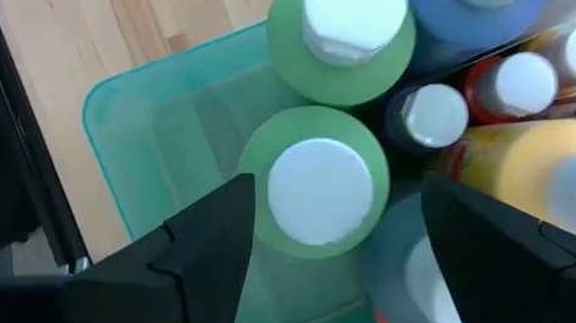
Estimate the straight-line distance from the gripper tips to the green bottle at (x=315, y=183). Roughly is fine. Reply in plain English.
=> The gap from the gripper tips to the green bottle at (x=315, y=183) is around 0.01 m.
